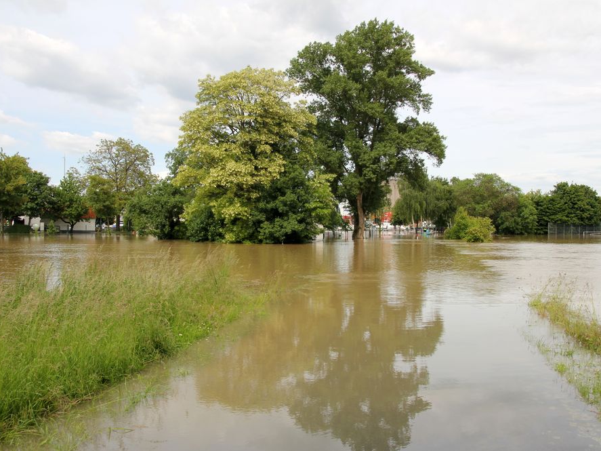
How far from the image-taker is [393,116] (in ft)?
137

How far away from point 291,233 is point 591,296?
26.5 meters

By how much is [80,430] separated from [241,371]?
2.32 m

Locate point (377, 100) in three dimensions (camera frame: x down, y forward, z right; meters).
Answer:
(-11.16, 41.13, 6.85)

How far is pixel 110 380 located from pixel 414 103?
39979mm

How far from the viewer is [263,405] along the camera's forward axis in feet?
17.5

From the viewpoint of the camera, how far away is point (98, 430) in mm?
4694

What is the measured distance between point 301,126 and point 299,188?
4.91m

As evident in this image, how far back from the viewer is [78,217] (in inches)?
2598

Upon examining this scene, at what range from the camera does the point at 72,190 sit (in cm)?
6529

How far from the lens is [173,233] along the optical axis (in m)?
47.4

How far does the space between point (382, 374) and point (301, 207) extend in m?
30.8

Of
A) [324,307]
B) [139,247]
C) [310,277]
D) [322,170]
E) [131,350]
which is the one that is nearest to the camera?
[131,350]

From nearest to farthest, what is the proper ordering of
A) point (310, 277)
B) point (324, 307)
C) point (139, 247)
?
point (324, 307) < point (310, 277) < point (139, 247)

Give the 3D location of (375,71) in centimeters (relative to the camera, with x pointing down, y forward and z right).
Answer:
(-1374, 4103, 666)

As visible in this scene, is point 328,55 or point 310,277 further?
point 328,55

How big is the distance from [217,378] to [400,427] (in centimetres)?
261

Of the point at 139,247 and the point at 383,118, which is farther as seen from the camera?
the point at 383,118

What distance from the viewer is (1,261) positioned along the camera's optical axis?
19.9m

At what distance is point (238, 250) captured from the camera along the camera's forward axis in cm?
2989

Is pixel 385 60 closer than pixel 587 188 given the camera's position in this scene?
Yes

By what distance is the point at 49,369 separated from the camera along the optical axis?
5.26 meters

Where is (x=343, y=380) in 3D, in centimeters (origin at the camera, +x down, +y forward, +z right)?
(206, 614, 57)
